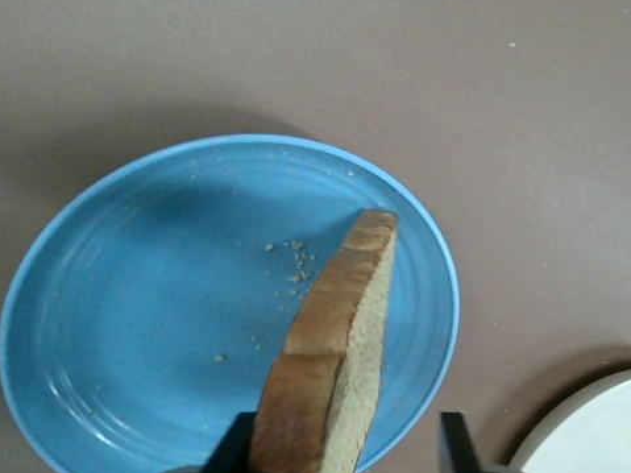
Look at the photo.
For the slice at x=315, y=415, the stationary target, which direction must the blue plate at x=154, y=298 be moved horizontally in the image? Return JSON. Answer: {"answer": "right"}
If someone dragged the blue plate at x=154, y=298 to the slice at x=315, y=415, would that drag bring the object closer to the camera or farther from it? Return JSON. Answer: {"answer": "closer"}
To reach the blue plate at x=154, y=298, which vertical direction in the picture must the slice at x=315, y=415 travel? Return JSON. Answer: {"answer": "up"}
